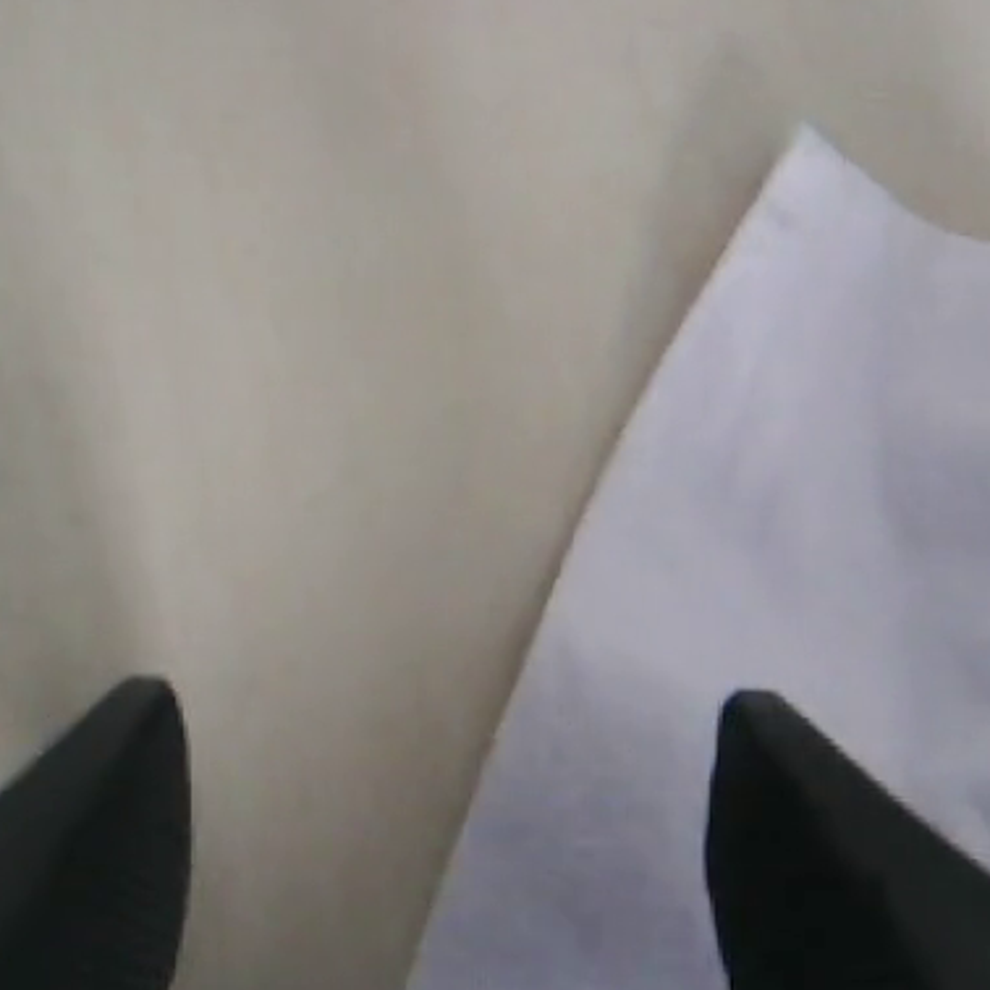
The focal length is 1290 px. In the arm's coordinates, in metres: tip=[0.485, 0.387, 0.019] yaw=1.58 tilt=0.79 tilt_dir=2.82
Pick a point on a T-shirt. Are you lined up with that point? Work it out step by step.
T-shirt: pixel (938, 648)
Spot straight below the gripper: (400, 796)
Error right in the picture: about 0.070 m
Error up in the picture: about 0.021 m
Picture right, in the arm's axes = (cos(yaw), sin(yaw)) = (cos(1.58), sin(1.58)) = (-0.009, 1.000)
Picture up, in the arm's axes = (-sin(yaw), cos(yaw)) = (-1.000, -0.009)
Move = error right * picture right + error up * picture up = 0.070 * (-0.009, 1.000) + 0.021 * (-1.000, -0.009) = (-0.022, 0.070) m
Target = tip + move = (0.485, 0.387) + (-0.022, 0.070) = (0.463, 0.457) m
Distance to move = sqrt((-0.022)^2 + 0.070^2) = 0.073 m
Lined up (within 0.02 m)? 0.073 >= 0.02, so no
